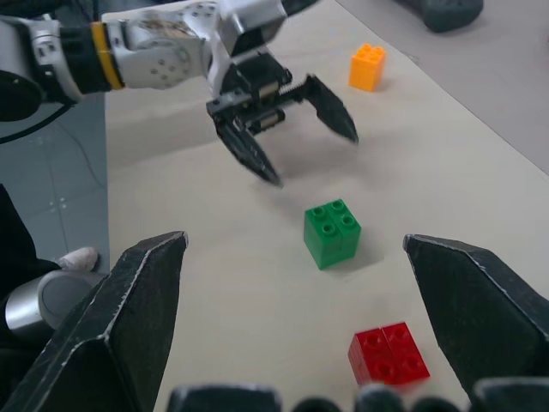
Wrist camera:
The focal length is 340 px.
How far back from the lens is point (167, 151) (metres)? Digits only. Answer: 0.355
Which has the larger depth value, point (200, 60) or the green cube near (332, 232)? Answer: point (200, 60)
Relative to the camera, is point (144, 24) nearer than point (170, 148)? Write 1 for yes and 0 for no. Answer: 1
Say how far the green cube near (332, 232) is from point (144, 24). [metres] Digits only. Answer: 0.245
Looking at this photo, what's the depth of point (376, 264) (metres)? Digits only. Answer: 0.259
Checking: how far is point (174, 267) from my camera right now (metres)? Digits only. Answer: 0.091
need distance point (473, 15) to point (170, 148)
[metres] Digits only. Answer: 0.460
